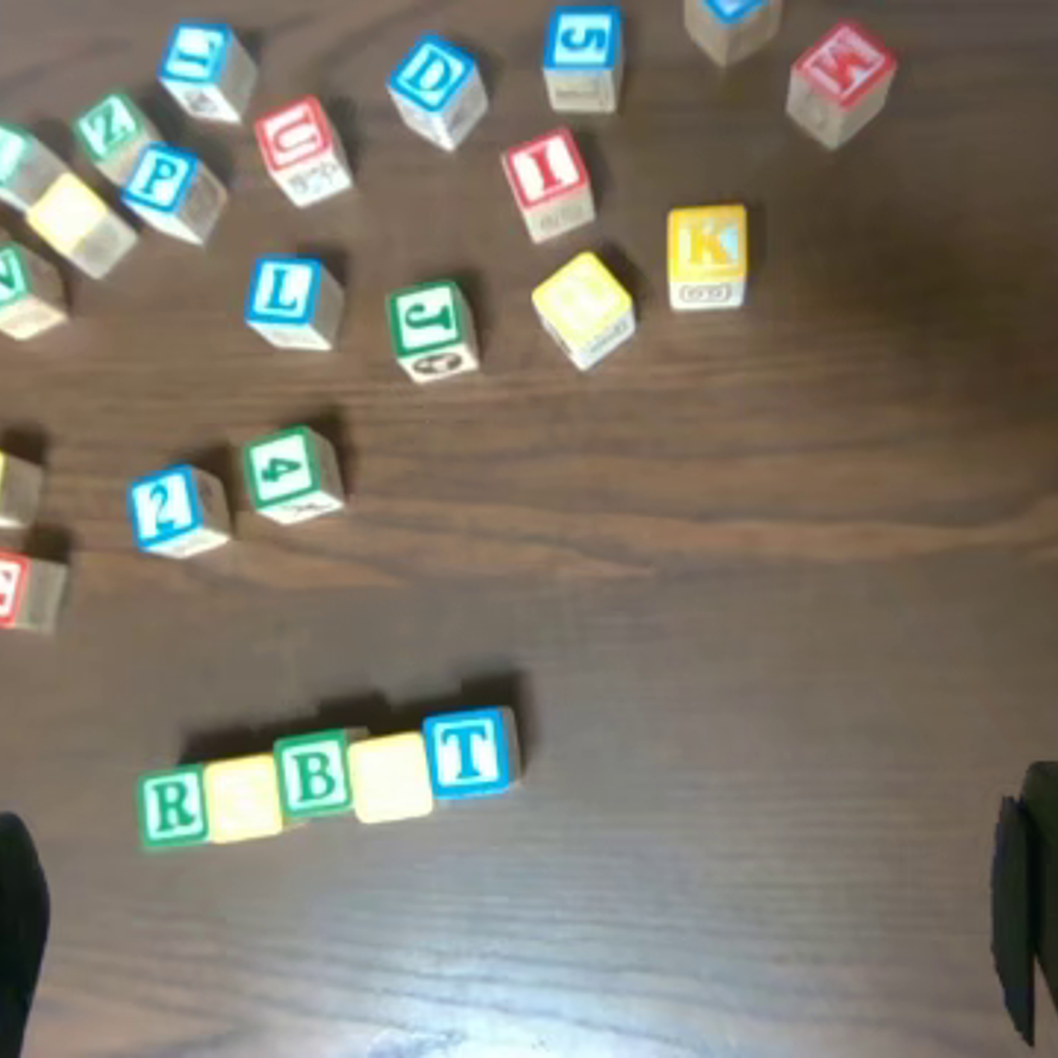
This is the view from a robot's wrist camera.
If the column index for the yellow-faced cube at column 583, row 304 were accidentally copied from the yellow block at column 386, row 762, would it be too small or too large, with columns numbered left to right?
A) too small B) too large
A
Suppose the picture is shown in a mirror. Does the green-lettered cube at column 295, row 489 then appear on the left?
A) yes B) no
B
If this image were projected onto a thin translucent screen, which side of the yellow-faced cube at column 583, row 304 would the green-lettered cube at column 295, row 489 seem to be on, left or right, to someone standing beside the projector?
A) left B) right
A
